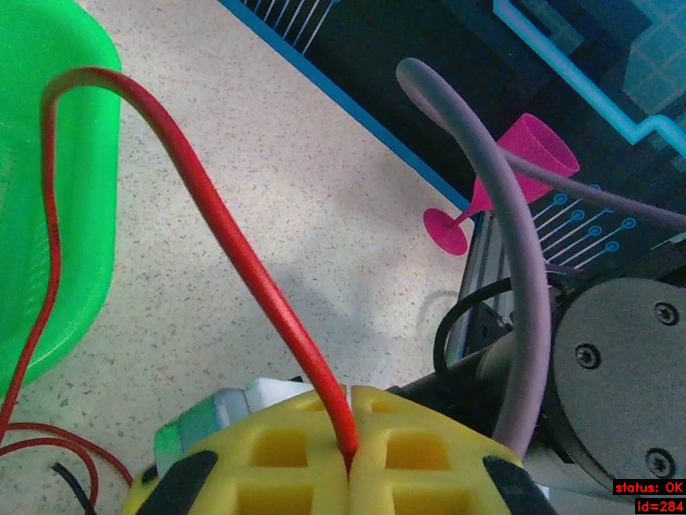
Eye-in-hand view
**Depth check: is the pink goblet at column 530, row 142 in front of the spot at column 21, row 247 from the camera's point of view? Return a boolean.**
false

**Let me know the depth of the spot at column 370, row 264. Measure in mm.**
Its depth is about 433 mm.

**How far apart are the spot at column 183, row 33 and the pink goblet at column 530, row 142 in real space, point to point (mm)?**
About 401 mm.

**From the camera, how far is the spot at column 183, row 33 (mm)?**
475 mm, roughly.

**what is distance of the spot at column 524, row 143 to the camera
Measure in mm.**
About 427 mm from the camera.

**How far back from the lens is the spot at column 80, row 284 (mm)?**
About 172 mm.

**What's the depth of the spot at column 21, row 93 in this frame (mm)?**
Roughly 279 mm.

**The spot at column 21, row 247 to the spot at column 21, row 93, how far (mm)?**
Roughly 111 mm.

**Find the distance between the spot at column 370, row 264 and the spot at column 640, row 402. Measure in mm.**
Somewhere around 332 mm.

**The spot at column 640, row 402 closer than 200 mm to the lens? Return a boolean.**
true

